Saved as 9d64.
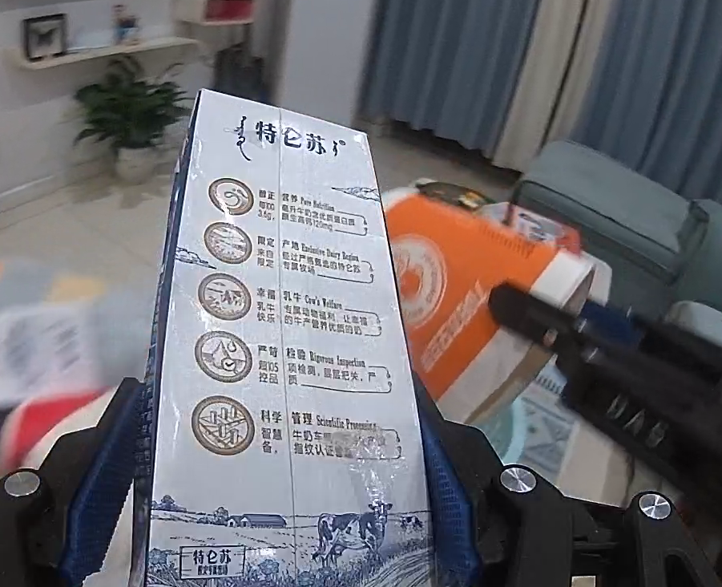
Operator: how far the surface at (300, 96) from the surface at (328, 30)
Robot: 1.3 feet
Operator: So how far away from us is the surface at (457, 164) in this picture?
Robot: 9.5 feet
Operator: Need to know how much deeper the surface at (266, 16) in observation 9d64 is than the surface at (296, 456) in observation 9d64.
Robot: 7.7 feet
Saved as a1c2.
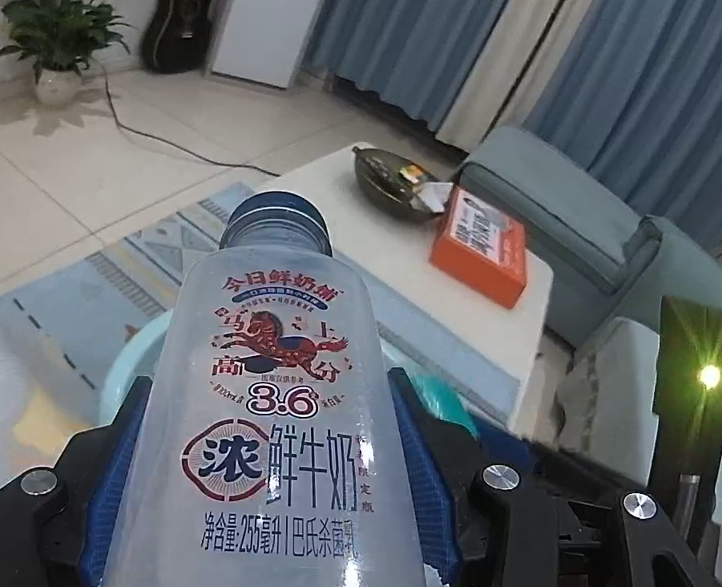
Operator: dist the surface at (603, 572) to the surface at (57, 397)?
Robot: 0.7 feet
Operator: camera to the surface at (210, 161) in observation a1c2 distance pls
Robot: 5.7 feet
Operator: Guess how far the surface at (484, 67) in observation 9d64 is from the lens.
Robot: 8.3 feet
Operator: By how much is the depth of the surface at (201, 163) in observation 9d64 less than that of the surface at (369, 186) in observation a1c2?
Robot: 3.3 feet
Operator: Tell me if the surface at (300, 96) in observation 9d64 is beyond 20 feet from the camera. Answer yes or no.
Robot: no
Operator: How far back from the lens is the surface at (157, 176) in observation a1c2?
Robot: 5.1 feet
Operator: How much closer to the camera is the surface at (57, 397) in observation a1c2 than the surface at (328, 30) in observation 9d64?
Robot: 7.1 feet
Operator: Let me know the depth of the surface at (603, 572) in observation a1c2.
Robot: 0.2 feet
